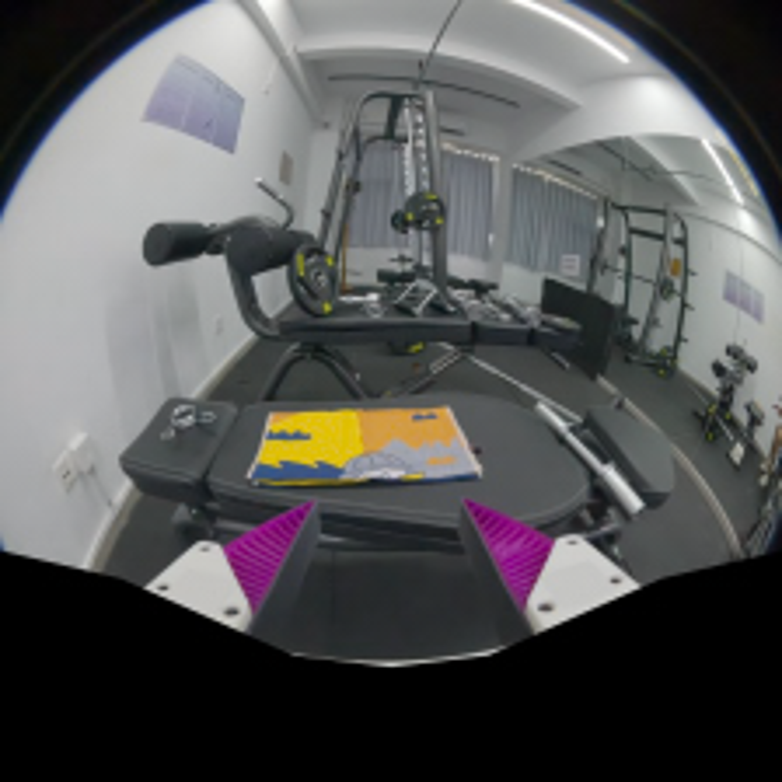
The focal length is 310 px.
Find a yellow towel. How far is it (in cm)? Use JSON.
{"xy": [361, 441], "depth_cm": 51.7}
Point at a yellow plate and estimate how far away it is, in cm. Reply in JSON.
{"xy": [308, 270], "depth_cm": 91.9}
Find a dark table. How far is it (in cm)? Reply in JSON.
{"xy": [211, 473], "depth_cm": 42.7}
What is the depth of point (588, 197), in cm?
391.8
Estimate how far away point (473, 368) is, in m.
2.23
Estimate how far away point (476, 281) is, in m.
3.12
